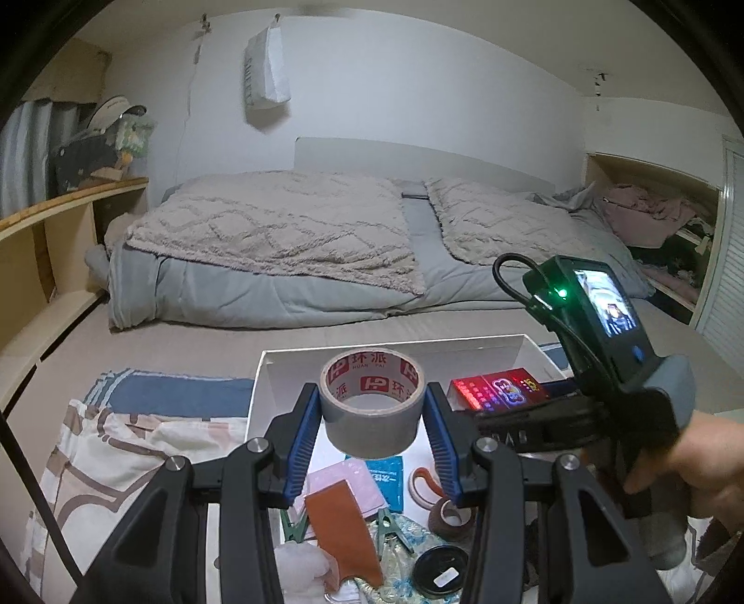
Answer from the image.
- gripper opening for the grey tape roll at (372, 421): 3.9 centimetres
- sensor-to-blue packet distance: 25.4 centimetres
- the small brown tape roll at (454, 514) z distance from camera: 20.6 centimetres
- larger camera distance the white box or the grey tape roll at (372, 421): the white box
